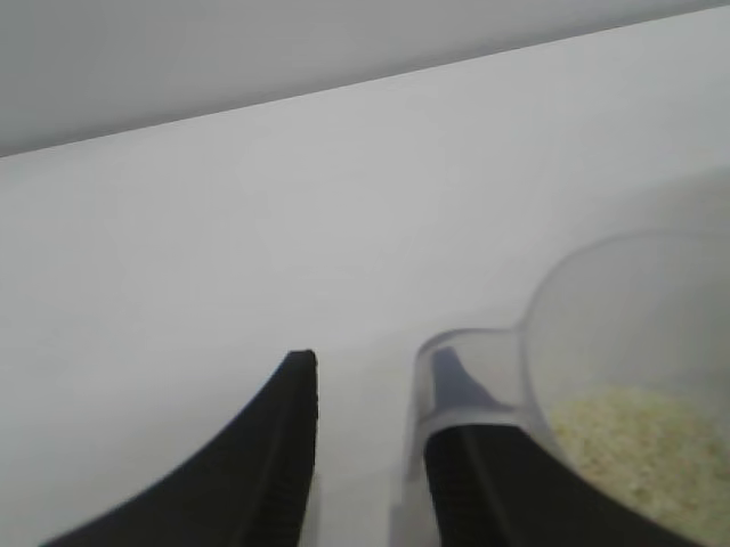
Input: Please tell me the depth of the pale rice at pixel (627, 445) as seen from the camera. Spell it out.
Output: Seventeen centimetres
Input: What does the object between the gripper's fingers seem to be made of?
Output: It seems to be made of clear plastic.
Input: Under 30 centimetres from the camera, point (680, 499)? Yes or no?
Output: Yes
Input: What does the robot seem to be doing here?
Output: Gripping or moving a container
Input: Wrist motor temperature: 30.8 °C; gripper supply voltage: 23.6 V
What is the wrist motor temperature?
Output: The wrist motor temperature is 30.8 °C.
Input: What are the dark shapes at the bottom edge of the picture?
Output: The gripper's fingers
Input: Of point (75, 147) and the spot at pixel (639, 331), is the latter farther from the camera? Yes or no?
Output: No
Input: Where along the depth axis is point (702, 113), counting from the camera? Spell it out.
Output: Thirty centimetres
